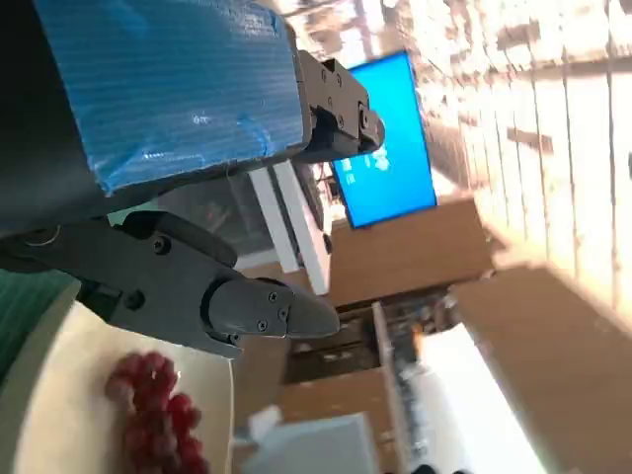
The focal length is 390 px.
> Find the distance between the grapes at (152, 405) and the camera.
Approximately 12.7 inches
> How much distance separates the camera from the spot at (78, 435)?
Approximately 10.9 inches
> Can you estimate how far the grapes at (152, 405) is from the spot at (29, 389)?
Approximately 5.2 inches
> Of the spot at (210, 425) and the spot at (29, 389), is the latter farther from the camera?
Nope
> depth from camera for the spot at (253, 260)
Approximately 69.6 inches
